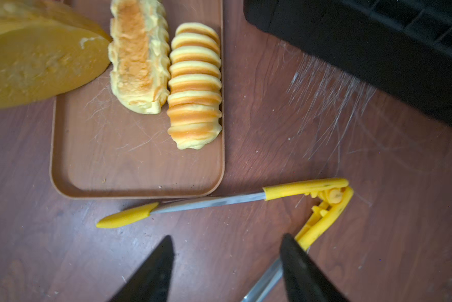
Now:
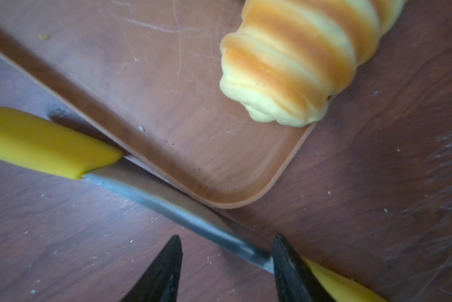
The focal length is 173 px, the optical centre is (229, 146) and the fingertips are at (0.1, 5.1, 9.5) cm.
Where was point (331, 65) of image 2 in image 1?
[206, 114]
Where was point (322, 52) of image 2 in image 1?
[199, 114]
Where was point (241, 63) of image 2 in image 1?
[177, 135]
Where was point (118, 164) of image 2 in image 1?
[159, 205]
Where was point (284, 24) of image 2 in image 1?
[181, 115]
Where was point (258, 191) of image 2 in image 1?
[222, 174]
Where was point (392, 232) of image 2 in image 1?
[300, 146]
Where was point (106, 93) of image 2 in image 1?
[138, 184]
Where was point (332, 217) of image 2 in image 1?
[267, 161]
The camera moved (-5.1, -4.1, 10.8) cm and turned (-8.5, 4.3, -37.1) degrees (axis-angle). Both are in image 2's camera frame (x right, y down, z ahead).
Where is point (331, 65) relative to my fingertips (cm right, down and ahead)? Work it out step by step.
Match in image 1: (206, 114)
Lens distortion: small
Corrected for the turn = (206, 114) rotated by (8.5, -4.3, 37.1) degrees = (226, 76)
Shift in x = 226 − 331 = -105 px
Pixels from centre = 226 − 229 = -3 px
Depth = (focal length × move right − pixels from centre × move ahead) / shift = (173 × (-5.1) − (-3) × 10.8) / (-105) = (-882.3 − (-32.4)) / (-105) = -849.9 / (-105) = 8.1 cm
Right of the camera ≈ 4.8 cm
Down from the camera ≈ -3.6 cm
Offset = (right, down, depth) − fingertips = (4.8, -3.6, 8.1) − (0.1, 5.1, 9.5) = (4.7, -8.7, -1.4) cm
Between the fingers? no
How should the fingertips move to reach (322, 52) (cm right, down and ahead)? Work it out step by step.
Match in image 1: (199, 114)
Lens distortion: small
Corrected for the turn = (199, 114) rotated by (8.5, -4.3, 37.1) degrees = (220, 71)
Shift in x = 220 − 322 = -102 px
Pixels from centre = 220 − 229 = -9 px
Depth = (focal length × move right − pixels from centre × move ahead) / shift = (173 × (-5.1) − (-9) × 10.8) / (-102) = (-882.3 − (-97.2)) / (-102) = -785.1 / (-102) = 7.7 cm
Right of the camera ≈ 4.2 cm
Down from the camera ≈ -3.9 cm
Offset = (right, down, depth) − fingertips = (4.2, -3.9, 7.7) − (0.1, 5.1, 9.5) = (4.1, -9.0, -1.8) cm
Between the fingers? no
